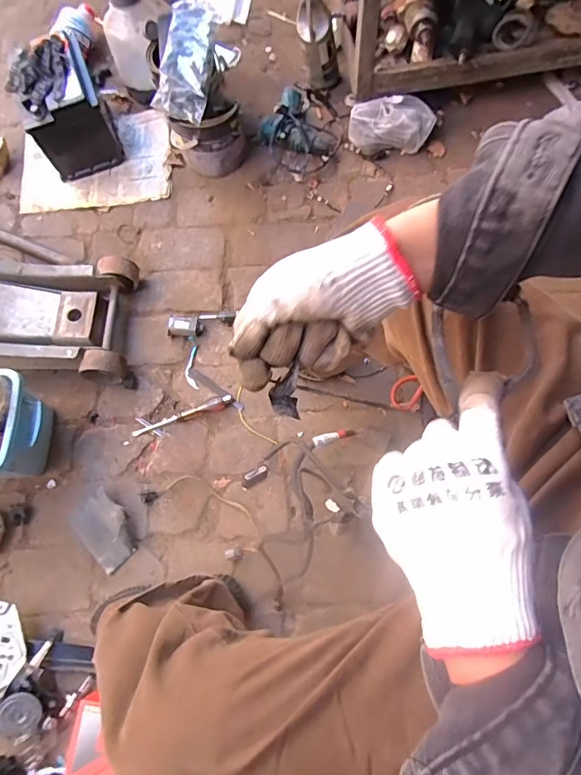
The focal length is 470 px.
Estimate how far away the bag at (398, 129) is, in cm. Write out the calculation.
Endpoints: (348, 126), (436, 123)
Real size ≈ 20.8 cm
Size in the image = √((436 - 348)² + (126 - 123)²) = 88 px
Depth = focal length × real size / size in the image = 470 × 20.8 / 88 = 111.1 cm
